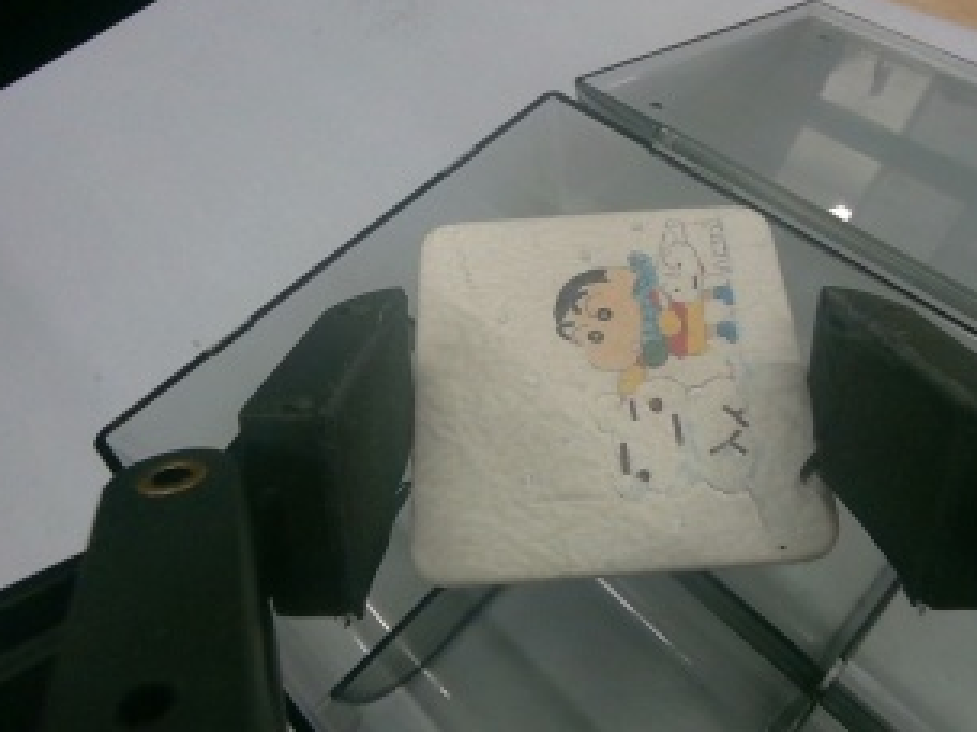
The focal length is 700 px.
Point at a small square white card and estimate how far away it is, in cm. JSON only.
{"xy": [615, 418], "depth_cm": 9.0}
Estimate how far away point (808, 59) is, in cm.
23.5
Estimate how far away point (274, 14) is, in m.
0.28
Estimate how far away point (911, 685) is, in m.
0.13
